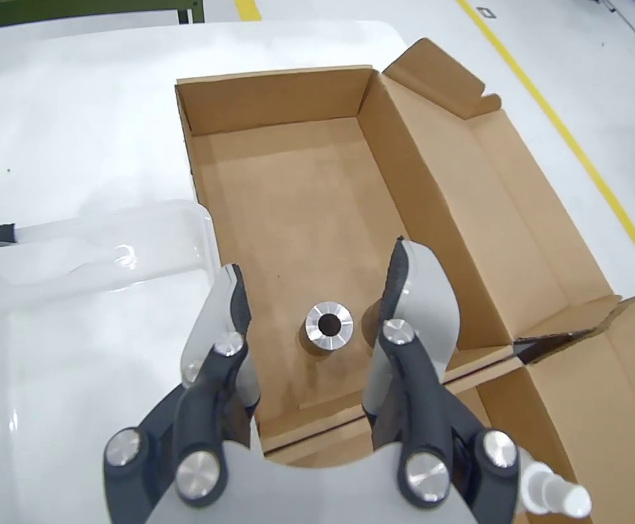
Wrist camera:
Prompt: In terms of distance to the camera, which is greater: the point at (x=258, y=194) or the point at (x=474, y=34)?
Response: The point at (x=474, y=34), I'd say.

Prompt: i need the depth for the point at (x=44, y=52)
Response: Approximately 36.5 cm.

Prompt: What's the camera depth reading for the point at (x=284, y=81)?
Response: Its depth is about 32.2 cm.

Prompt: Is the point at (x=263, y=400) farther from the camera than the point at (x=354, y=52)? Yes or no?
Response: no

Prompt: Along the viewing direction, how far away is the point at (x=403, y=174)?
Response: It's roughly 33.1 cm from the lens.

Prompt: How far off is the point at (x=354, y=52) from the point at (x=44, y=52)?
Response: Somewhere around 40.9 cm.

